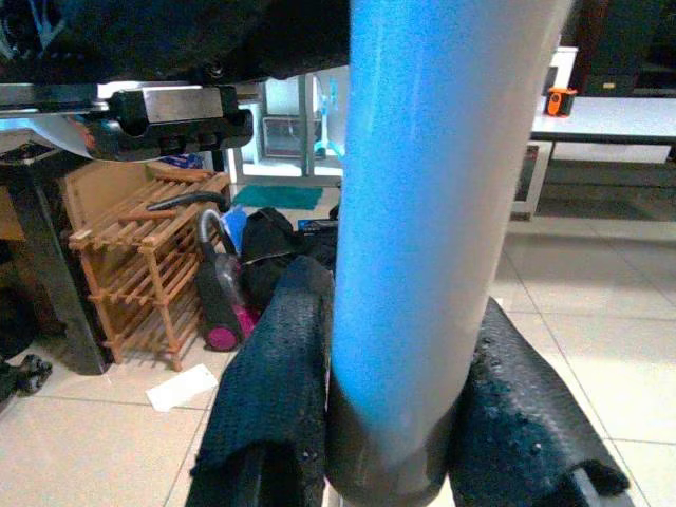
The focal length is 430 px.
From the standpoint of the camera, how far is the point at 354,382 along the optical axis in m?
0.064

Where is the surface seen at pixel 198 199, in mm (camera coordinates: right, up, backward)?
(-404, 153, -1230)

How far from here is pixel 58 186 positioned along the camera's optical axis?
3.370ft

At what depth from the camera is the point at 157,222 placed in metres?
1.134

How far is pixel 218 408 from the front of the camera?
5.9 centimetres

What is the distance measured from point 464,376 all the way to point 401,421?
12 millimetres

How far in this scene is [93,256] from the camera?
110.3 cm

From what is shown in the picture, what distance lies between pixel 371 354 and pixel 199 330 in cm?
137.7

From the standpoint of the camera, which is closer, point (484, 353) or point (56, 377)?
point (484, 353)

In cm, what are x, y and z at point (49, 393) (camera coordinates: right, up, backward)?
(-76.2, -37.2, -112.9)

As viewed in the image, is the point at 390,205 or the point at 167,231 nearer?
the point at 390,205

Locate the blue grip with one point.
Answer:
(444,212)

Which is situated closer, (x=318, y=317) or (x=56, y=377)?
(x=318, y=317)

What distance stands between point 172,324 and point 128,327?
125 millimetres

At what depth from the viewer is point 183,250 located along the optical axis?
4.225 feet

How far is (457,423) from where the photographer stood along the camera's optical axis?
67 millimetres

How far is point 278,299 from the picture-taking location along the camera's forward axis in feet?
0.255

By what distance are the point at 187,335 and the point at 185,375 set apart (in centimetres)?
13.8
